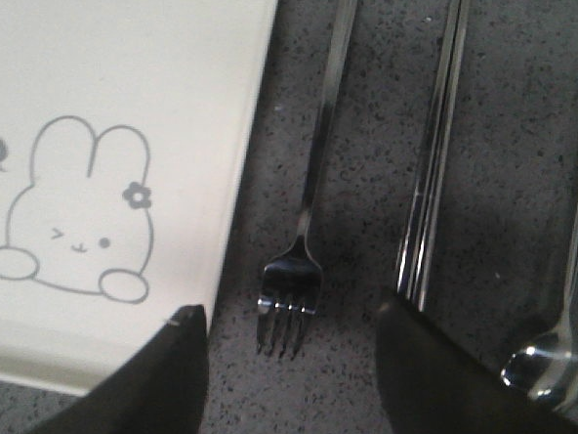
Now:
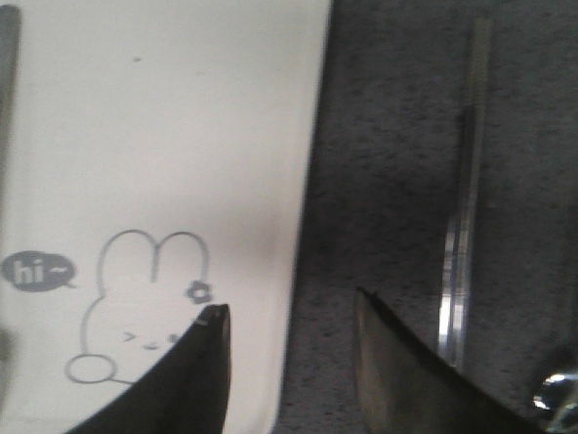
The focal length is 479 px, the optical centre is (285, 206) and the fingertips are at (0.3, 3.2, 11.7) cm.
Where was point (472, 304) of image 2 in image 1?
[439, 251]
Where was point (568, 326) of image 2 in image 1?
[547, 295]
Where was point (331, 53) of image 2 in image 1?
out of view
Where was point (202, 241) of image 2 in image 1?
[145, 139]
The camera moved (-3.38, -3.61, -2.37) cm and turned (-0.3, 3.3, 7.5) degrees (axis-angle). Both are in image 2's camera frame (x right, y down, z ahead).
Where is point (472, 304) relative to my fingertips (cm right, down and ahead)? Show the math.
Same point in image 1: (439, 251)
Lens distortion: small
With the camera's turn undone = (439, 251) rotated by (0.3, -3.3, -7.5) degrees = (413, 229)
Disparity in y = 229 - 304 = -75 px
Pixels from centre = 229 - 206 = 23 px
Depth = (focal length * move down - pixels from centre * move ahead) / disparity = (479 * (-3.61) - 23 * (-2.37)) / (-75) = (-1729.19 - (-54.51)) / (-75) = -1674.68 / (-75) = 22.3 cm
Right of the camera = (x - centre x) * depth / focal length = (472 - 285) * 22.3 / 479 = 8.7 cm
Down from the camera = (y - centre y) * depth / focal length = (304 - 206) * 22.3 / 479 = 4.6 cm
Offset = (right, down, depth) - fingertips = (8.7, 4.6, 22.3) - (0.3, 3.2, 11.7) = (8.4, 1.4, 10.6) cm
Is that point where the fingertips would close? no
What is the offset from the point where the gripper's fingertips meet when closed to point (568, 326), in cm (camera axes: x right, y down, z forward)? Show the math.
Same point in image 1: (547, 295)
Lens distortion: small
With the camera's turn undone = (547, 295) rotated by (0.3, -3.3, -7.5) degrees = (521, 258)
Disparity in y = 258 - 326 = -68 px
Pixels from centre = 258 - 206 = 52 px
Depth = (focal length * move down - pixels from centre * move ahead) / disparity = (479 * (-3.61) - 52 * (-2.37)) / (-68) = (-1729.19 - (-123.24)) / (-68) = -1605.95 / (-68) = 23.6 cm
Right of the camera: about 13.7 cm
Down from the camera: about 5.9 cm
Offset = (right, down, depth) - fingertips = (13.7, 5.9, 23.6) - (0.3, 3.2, 11.7) = (13.4, 2.7, 11.9) cm
Is that point where the fingertips would close? no
